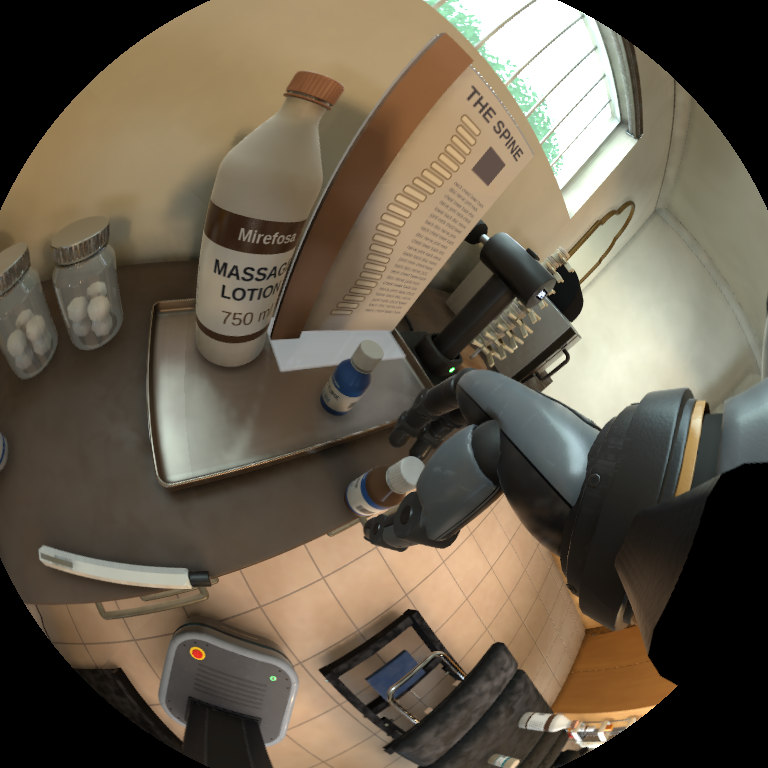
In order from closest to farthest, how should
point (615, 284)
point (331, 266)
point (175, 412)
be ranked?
point (175, 412) < point (331, 266) < point (615, 284)

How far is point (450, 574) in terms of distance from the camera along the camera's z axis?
1.097m

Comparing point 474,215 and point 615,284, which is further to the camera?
point 615,284

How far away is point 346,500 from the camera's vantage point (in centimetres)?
20.0

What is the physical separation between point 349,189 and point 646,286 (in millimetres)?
2346

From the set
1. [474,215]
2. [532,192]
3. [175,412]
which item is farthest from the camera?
[532,192]

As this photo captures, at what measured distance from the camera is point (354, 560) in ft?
3.099

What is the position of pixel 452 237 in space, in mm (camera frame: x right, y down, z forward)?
(81, -173, 258)

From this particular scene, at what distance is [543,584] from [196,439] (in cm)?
242.4

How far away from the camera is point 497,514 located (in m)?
1.539

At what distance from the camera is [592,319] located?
152.1 centimetres

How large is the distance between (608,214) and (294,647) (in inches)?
90.71

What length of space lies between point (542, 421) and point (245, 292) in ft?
0.626

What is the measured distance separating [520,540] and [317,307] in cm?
209.4

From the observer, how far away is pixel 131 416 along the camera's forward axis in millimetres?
137

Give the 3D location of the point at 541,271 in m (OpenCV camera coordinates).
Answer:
(0.190, -0.135, 0.244)

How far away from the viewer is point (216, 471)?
0.160 metres

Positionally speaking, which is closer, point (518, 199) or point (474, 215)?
point (474, 215)

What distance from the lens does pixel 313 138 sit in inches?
3.92

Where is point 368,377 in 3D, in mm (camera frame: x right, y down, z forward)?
(-14, -6, 222)

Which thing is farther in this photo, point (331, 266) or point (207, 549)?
point (331, 266)

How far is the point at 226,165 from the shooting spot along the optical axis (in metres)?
0.089

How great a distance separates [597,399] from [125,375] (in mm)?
2459
